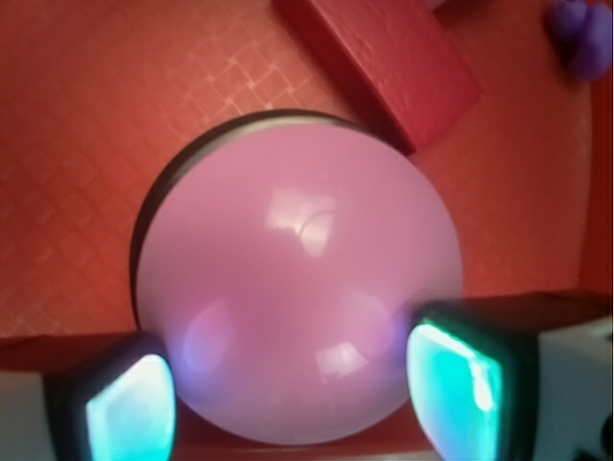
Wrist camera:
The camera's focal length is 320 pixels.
### Locate a red block and estimate the distance from the camera (inches).
[384, 61], 3 in

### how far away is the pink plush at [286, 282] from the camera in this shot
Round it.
I don't see any pink plush in this image.

### Is point [312, 140] less than 4.5 in from the camera?
Yes.

### Next, the distance between point [84, 36] and the pink button at [296, 288]. Round it.
My estimate is 3 in.

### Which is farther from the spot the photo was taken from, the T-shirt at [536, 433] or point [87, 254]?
No T-shirt in view, so I can't say.

